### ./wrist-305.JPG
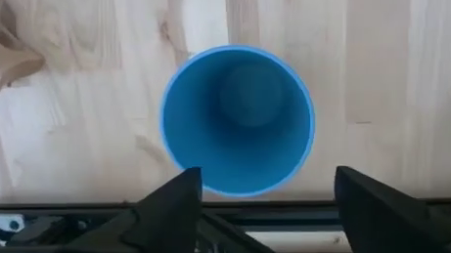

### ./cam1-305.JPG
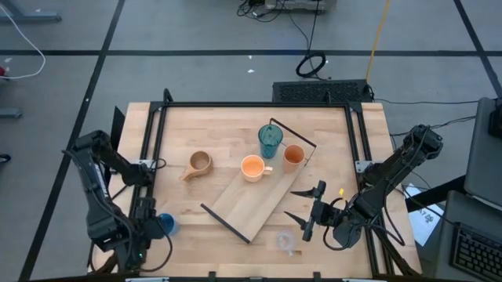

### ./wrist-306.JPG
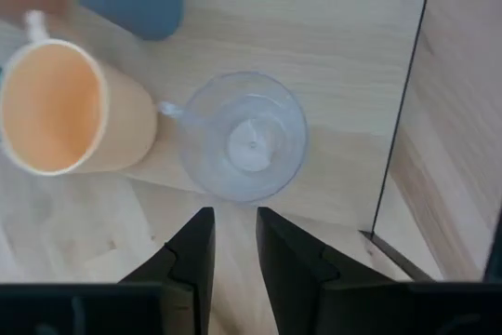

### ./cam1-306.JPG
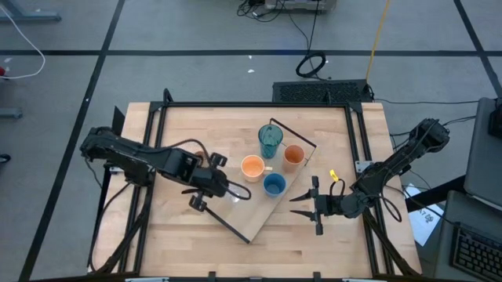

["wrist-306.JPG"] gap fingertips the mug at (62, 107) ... 187 mm
